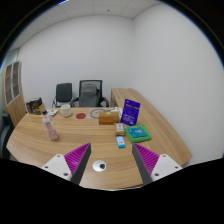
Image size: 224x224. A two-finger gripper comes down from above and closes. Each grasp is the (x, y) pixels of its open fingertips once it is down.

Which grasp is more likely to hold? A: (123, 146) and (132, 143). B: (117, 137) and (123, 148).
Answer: B

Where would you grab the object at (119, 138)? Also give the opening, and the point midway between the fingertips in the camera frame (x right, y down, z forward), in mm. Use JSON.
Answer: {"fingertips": [[113, 144], [128, 144]], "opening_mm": 87, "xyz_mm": [53, 195, 490]}

